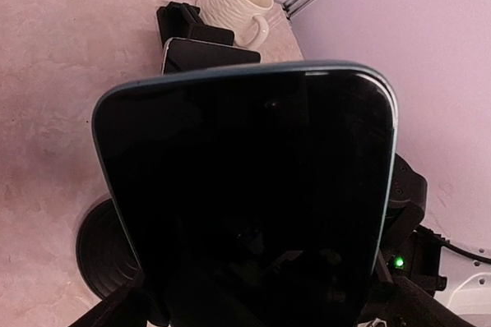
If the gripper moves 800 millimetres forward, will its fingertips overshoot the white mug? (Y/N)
Y.

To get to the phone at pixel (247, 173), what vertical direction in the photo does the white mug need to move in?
Down.

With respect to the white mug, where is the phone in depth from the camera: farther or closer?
Closer.

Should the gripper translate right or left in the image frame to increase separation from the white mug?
Right.

